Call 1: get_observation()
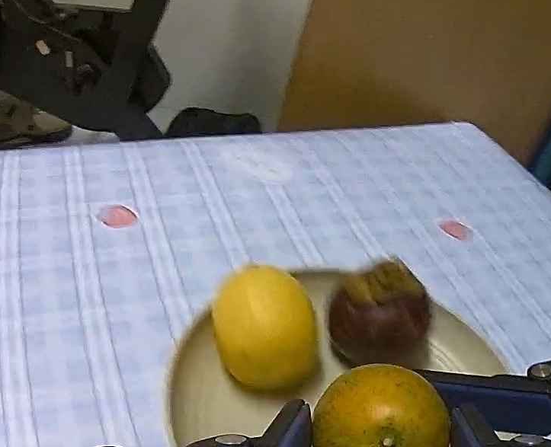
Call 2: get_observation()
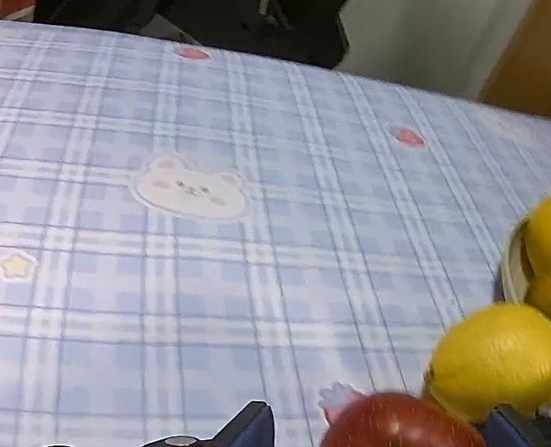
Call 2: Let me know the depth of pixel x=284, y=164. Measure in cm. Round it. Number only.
35

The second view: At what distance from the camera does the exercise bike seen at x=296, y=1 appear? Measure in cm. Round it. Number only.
103

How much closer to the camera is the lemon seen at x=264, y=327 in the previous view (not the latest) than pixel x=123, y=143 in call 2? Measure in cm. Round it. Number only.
6

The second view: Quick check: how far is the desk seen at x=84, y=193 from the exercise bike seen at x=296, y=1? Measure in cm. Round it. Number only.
85

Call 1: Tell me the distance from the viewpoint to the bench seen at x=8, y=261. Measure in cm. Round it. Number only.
33

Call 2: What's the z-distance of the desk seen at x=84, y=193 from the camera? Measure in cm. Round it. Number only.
29

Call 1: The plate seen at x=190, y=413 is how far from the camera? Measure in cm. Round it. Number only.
26

